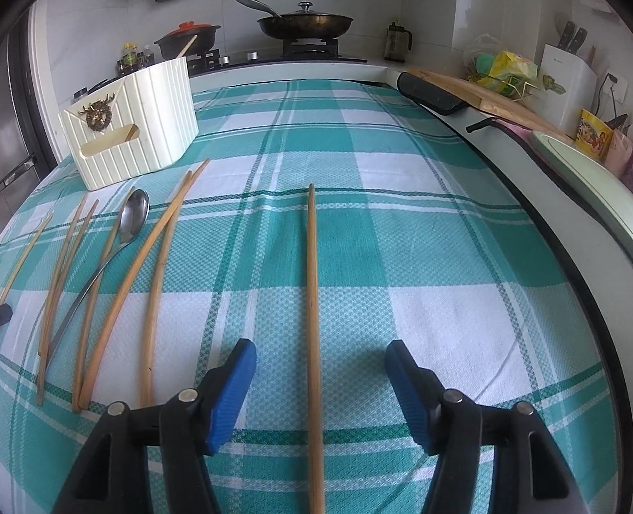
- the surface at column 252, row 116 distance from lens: 360 mm
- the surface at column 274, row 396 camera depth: 105 mm
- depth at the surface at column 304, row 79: 556 mm
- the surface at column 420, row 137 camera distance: 306 mm
